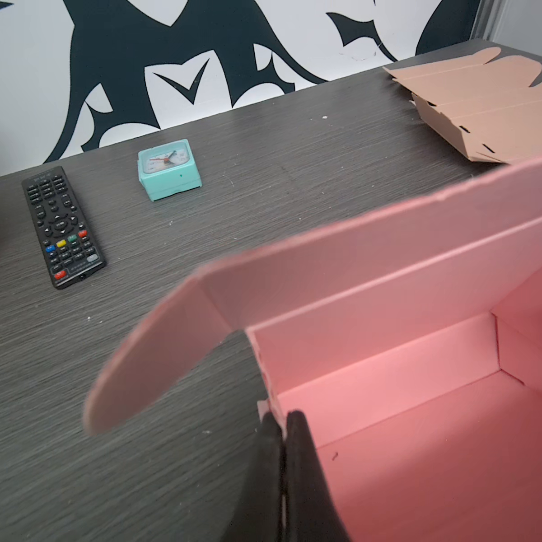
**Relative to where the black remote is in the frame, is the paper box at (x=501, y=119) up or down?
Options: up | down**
up

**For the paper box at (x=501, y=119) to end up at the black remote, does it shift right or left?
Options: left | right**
left

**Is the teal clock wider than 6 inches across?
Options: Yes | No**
No

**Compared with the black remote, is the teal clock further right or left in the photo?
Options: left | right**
right

